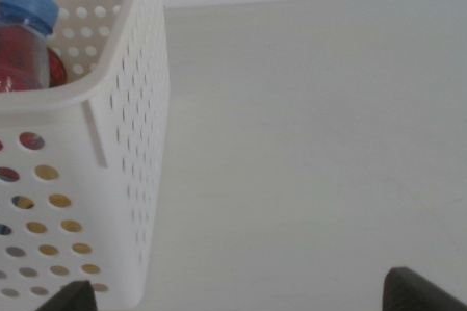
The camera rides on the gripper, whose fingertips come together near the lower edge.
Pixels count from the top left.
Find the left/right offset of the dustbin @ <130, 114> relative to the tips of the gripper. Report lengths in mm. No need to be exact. 52 mm to the left
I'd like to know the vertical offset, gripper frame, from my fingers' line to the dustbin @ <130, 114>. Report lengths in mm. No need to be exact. 19 mm up
